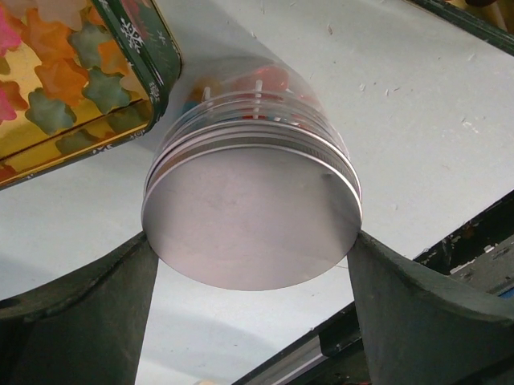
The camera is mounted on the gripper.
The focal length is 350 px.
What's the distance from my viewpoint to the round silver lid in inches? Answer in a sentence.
That's 4.8 inches.
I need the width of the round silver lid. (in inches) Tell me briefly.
About 2.9 inches, judging by the image.
